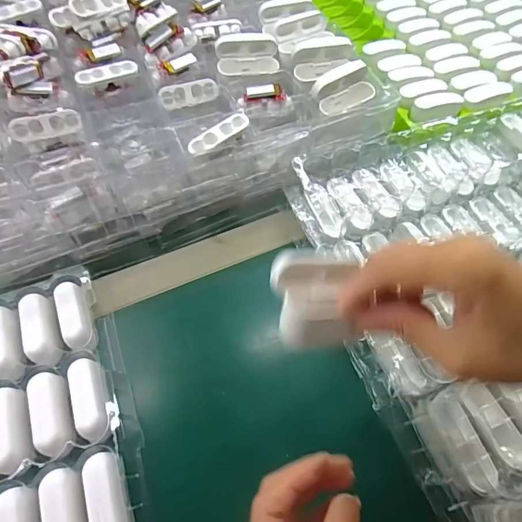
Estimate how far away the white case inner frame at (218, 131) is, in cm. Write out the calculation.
Edges: (189, 153), (247, 116)
Real span ~ 6.4 cm
Span in pixels = sqrt((247 - 189)**2 + (153 - 116)**2) = 69 px
Focal length ~ 390 px
Depth = focal length * real span / span in pixels = 390 * 6.4 / 69 = 36.2 cm
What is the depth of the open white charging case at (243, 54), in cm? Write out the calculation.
Edges: (215, 52), (277, 52)
Real span ~ 6.6 cm
Span in pixels = 277 - 215 = 62 px
Depth = focal length * real span / span in pixels = 390 * 6.6 / 62 = 41.5 cm
